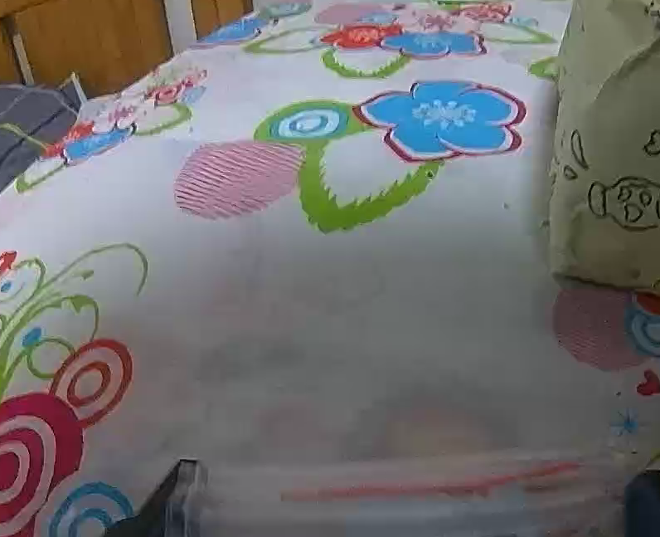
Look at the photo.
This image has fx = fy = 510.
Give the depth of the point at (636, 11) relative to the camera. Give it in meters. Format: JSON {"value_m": 0.09}
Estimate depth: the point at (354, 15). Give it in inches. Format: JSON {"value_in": 16}
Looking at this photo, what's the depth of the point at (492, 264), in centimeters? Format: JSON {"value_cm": 16}
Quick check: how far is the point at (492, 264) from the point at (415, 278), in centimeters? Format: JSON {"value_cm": 3}
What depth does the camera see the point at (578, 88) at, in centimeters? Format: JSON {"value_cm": 12}
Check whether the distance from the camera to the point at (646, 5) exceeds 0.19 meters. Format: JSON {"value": false}
